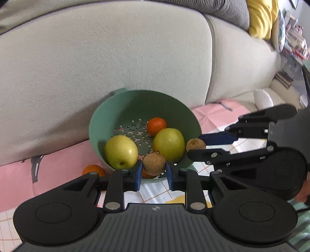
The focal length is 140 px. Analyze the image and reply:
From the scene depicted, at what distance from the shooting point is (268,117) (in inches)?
5.17

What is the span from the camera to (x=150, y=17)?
0.826ft

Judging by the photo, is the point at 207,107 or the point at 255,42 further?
the point at 255,42

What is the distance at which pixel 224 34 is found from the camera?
369 mm

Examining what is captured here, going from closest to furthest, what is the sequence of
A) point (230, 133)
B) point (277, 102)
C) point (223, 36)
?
point (230, 133) → point (223, 36) → point (277, 102)

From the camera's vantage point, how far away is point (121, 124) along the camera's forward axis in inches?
12.49

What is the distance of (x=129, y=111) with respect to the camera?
1.039 ft

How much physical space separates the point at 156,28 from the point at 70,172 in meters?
0.357

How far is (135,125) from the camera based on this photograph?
332 millimetres

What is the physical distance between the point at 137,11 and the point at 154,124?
0.853 feet

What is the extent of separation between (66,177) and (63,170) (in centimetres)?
1.8

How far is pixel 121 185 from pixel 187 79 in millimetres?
354

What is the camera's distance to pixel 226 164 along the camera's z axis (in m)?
0.122

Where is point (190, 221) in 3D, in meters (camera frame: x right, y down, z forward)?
(0.014, 0.039, 0.051)

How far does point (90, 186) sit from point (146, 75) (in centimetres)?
27.9

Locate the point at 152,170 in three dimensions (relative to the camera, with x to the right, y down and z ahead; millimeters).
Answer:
(-4, 42, 145)

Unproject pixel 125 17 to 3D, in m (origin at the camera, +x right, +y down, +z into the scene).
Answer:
(-0.063, -0.233, 0.228)

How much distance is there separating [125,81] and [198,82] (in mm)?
225

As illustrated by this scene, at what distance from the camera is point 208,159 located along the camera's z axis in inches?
5.79

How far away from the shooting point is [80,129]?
28.9 centimetres

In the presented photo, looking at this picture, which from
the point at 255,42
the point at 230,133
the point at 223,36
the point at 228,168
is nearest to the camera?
the point at 228,168

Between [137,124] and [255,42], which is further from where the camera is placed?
[255,42]

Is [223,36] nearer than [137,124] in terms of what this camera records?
No
